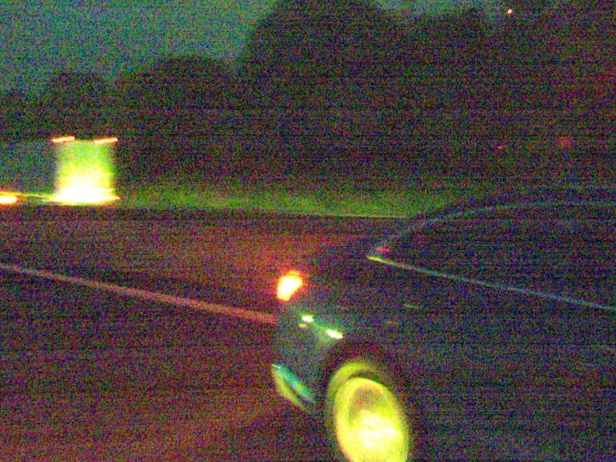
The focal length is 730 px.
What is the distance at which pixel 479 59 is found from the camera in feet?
136

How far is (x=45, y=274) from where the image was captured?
13160 millimetres

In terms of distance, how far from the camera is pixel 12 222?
18.4 m

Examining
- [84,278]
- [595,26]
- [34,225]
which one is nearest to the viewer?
[84,278]

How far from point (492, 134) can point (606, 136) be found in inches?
240

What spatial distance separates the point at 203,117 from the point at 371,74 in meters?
12.6

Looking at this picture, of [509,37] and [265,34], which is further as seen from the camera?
[265,34]

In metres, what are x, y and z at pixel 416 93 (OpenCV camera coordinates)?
(6.18, -7.60, 41.05)

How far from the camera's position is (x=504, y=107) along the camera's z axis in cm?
3473

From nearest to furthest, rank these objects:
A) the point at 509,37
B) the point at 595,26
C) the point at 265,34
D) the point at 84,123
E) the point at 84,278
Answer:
1. the point at 84,278
2. the point at 595,26
3. the point at 509,37
4. the point at 265,34
5. the point at 84,123

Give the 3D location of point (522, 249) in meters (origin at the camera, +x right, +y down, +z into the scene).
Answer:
(1.41, 0.12, 4.69)

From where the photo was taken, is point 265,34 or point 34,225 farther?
point 265,34

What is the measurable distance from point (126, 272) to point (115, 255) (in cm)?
65

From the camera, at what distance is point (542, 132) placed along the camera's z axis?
3199 centimetres

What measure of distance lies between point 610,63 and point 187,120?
38057 mm

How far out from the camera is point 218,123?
182 ft

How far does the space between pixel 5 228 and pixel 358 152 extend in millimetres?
26433

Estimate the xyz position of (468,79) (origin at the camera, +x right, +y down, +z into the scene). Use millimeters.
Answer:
(8433, -7723, 37462)

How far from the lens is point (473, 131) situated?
35213 mm

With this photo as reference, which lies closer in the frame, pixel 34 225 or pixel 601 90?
pixel 34 225

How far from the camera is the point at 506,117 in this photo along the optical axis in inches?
1354

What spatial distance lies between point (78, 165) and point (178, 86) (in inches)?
725

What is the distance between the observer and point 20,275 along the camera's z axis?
13168 millimetres
